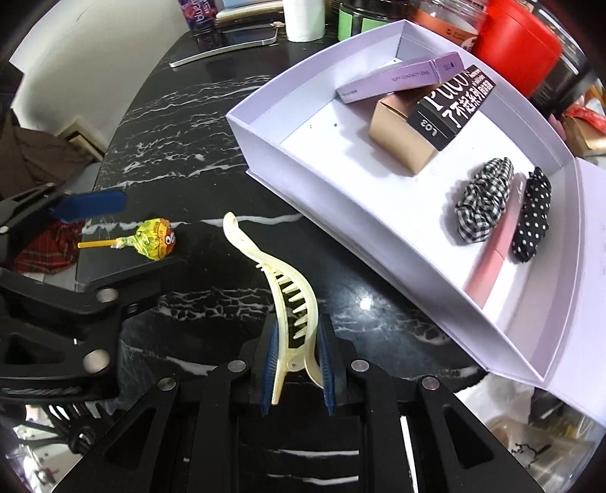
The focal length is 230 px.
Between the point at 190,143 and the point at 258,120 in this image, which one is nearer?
the point at 258,120

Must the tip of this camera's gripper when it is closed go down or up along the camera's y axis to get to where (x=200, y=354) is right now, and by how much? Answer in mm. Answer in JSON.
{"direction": "down", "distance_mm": 24}

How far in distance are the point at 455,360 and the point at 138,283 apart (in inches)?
7.20

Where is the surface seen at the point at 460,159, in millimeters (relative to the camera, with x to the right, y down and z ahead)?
(128, -79, 140)

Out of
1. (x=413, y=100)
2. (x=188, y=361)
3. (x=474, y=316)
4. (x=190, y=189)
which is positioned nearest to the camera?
(x=474, y=316)

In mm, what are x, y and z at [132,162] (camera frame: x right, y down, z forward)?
(-154, -90, 164)

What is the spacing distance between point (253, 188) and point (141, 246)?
8.3 centimetres

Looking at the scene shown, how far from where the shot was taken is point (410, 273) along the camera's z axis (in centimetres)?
9.5

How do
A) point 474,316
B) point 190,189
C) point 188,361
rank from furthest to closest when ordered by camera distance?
1. point 190,189
2. point 188,361
3. point 474,316

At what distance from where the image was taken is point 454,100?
85mm

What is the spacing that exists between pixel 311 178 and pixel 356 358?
72 millimetres

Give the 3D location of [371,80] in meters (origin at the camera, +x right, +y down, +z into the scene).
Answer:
(0.048, -0.117, 0.115)

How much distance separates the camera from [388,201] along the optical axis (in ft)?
0.45

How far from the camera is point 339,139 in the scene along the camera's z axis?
0.15m

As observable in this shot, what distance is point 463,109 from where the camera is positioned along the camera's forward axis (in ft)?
0.28

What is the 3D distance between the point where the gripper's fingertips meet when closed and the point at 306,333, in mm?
20

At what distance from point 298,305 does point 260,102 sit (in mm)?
109

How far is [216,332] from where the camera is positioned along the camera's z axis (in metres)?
0.13

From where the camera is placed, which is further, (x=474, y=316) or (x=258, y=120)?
(x=258, y=120)

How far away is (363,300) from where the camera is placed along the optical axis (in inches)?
5.12

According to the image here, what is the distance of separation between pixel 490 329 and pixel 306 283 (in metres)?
0.09

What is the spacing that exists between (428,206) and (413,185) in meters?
0.02

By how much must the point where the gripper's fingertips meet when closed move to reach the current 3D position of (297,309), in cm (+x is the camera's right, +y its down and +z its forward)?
(-0.2, -1.2, -1.7)

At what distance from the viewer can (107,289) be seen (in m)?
0.07

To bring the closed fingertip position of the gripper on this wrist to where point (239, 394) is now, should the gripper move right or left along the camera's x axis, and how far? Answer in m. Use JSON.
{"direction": "left", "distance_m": 0.021}

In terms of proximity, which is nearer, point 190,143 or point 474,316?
point 474,316

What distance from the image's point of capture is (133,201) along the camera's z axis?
0.15 m
